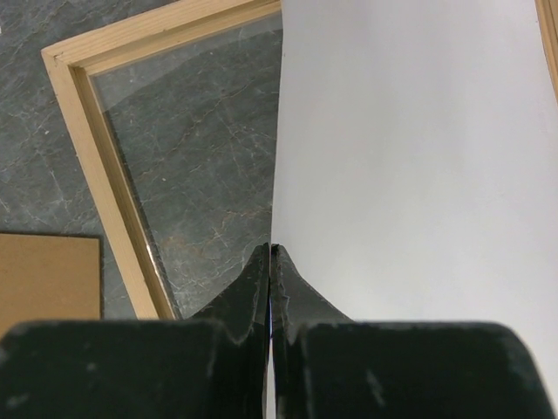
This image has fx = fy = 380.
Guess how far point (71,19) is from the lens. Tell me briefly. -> Looks like 25.2 cm.
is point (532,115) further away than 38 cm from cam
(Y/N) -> N
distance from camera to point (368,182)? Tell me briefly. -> Approximately 26.3 cm.
